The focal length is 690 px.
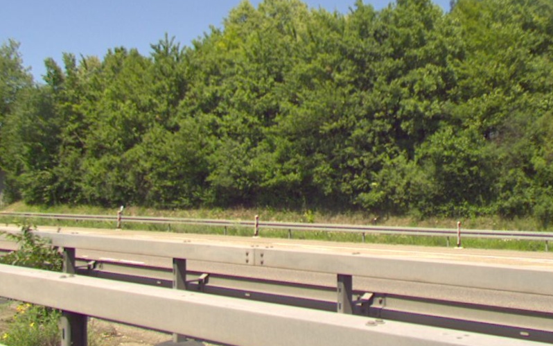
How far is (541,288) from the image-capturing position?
41.9 feet

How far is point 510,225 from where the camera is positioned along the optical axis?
3159 cm

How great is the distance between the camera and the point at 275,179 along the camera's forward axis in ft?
126

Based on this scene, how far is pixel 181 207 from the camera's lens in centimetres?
4376

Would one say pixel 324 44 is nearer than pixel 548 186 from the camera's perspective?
No

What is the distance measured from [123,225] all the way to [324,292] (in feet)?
99.2

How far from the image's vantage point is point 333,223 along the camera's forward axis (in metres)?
36.8

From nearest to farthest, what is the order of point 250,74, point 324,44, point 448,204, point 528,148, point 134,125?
1. point 528,148
2. point 448,204
3. point 324,44
4. point 250,74
5. point 134,125

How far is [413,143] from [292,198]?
7.84 m

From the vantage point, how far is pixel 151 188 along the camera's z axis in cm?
4543

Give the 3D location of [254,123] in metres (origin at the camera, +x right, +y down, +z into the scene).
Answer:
(-1.29, -2.82, 40.85)

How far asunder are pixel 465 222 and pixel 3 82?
4141cm

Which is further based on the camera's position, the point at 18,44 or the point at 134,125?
the point at 18,44

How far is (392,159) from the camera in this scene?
36521 mm

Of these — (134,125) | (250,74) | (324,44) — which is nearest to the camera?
(324,44)

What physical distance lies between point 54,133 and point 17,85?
10.8m

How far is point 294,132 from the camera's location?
37.8 meters

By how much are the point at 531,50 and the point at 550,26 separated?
149 centimetres

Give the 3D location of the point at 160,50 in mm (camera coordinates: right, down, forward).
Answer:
(-8106, -8318, 48465)

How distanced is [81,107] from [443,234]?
102 feet

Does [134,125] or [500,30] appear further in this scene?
[134,125]

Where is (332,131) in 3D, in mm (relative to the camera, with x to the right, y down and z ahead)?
(3083, -2199, 37849)

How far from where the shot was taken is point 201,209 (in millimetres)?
42818
